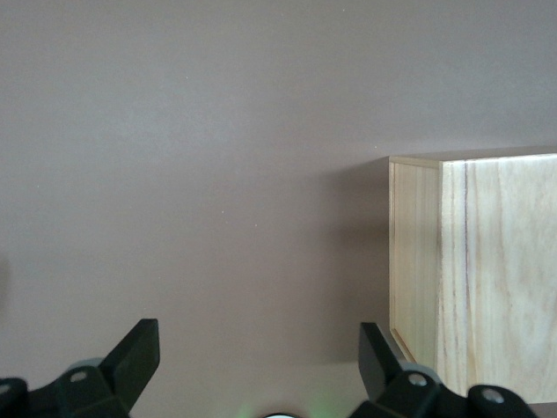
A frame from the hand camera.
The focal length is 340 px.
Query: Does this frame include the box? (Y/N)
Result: Y
